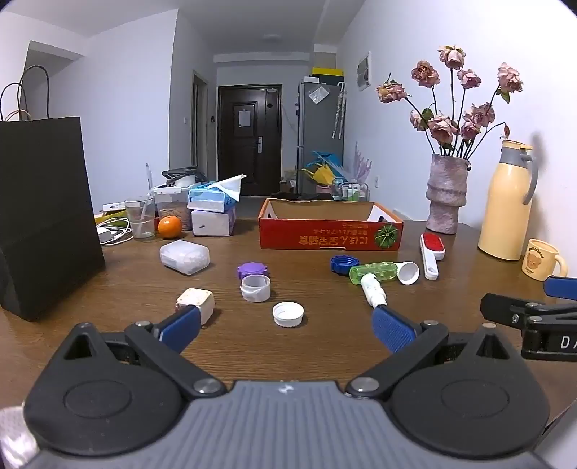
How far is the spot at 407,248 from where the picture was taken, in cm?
The camera is 62.6cm from the spot at 407,248.
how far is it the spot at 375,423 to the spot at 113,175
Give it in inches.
It's about 133.2in.
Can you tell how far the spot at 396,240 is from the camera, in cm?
59.1cm, roughly.
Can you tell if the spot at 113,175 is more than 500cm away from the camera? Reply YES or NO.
NO
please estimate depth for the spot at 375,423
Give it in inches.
Depth: 1.8in.
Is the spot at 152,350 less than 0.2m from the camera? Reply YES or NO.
YES
